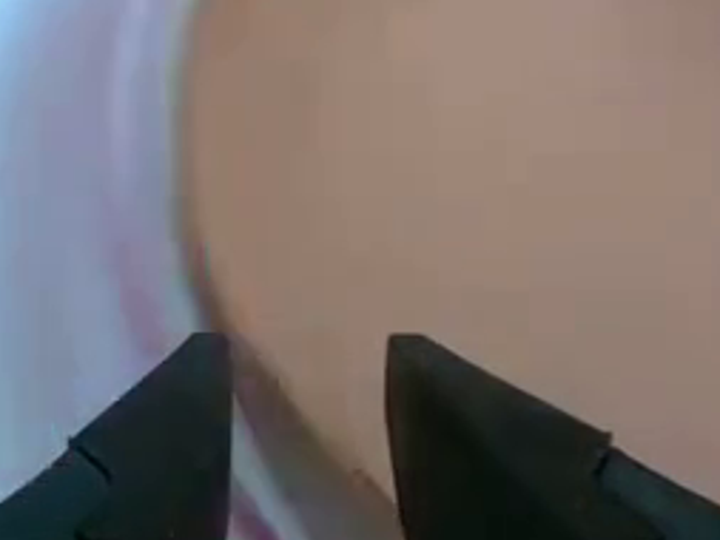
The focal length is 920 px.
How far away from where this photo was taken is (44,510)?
0.062m

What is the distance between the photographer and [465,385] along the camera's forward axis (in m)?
0.090

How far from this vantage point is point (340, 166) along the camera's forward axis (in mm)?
145

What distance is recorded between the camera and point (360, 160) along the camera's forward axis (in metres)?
0.147

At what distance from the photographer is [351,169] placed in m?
0.146

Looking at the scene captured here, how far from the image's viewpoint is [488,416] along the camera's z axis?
0.083m

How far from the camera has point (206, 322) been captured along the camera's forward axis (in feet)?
0.418

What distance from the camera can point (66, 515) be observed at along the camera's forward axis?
0.062m

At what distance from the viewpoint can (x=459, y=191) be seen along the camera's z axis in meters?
0.152
